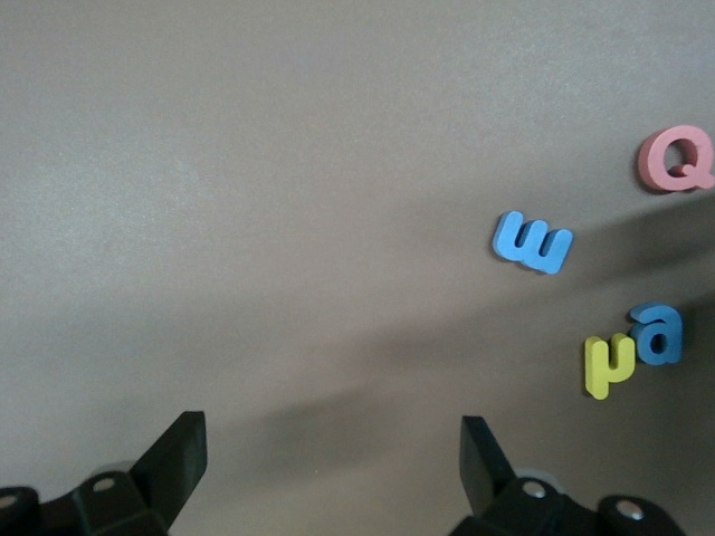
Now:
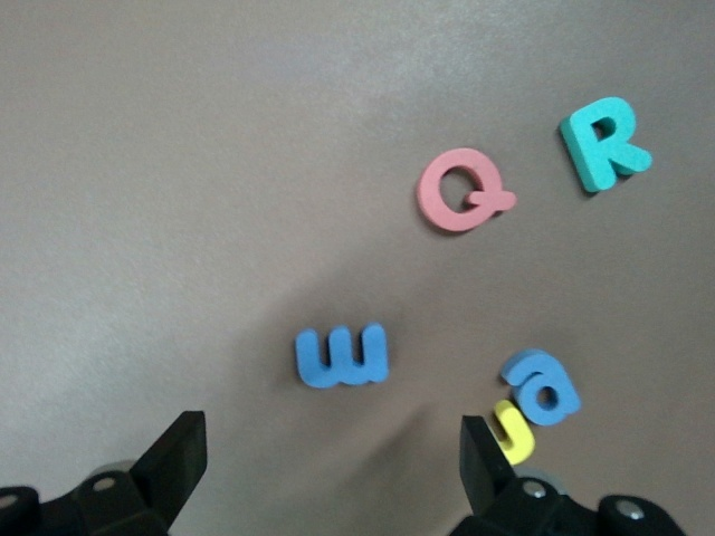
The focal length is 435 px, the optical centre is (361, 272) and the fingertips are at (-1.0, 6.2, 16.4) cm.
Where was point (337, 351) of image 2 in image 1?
[533, 237]
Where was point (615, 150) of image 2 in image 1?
out of view
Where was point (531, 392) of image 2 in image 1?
[649, 333]
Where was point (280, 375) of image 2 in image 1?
[477, 234]
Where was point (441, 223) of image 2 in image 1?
[654, 178]
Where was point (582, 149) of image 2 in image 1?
out of view
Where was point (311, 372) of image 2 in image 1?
[504, 242]
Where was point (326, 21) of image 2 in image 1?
out of view
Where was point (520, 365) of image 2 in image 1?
[652, 309]
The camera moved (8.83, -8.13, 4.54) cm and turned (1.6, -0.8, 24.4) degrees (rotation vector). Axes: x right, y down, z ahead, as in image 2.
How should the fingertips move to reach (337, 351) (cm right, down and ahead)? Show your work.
Match in image 1: (533, 237)
Lens distortion: small
With the camera's turn undone = (533, 237) rotated by (-1.6, 0.8, -24.4) degrees = (512, 179)
Disparity in x = 512 - 337 = 175 px
Pixels from centre = 512 - 361 = 151 px
Depth = (focal length · move right - pixels from centre · move ahead) / disparity = (435 · 8.83 - 151 · 4.54) / 175 = (3841.05 - 685.54) / 175 = 3155.51 / 175 = 18.0 cm
Right of the camera = (x - centre x) · depth / focal length = (337 - 361) · 18.0 / 435 = -1.0 cm
Down from the camera = (y - centre y) · depth / focal length = (351 - 272) · 18.0 / 435 = 3.3 cm
Offset = (right, down, depth) - fingertips = (-1.0, 3.3, 18.0) - (-1.0, 6.2, 16.4) = (0.0, -2.9, 1.6) cm
Between the fingers? no
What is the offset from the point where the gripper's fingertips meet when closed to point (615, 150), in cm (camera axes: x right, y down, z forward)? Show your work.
Match in image 1: out of view, so can't triangulate
Estimated depth ≈ 17.3 cm
Right of the camera = (x - centre x) · depth / focal length = (615 - 361) · 17.3 / 435 = 10.1 cm
Down from the camera = (y - centre y) · depth / focal length = (150 - 272) · 17.3 / 435 = -4.9 cm
Offset = (right, down, depth) - fingertips = (10.1, -4.9, 17.3) - (-1.0, 6.2, 16.4) = (11.1, -11.1, 0.9) cm
Between the fingers? no
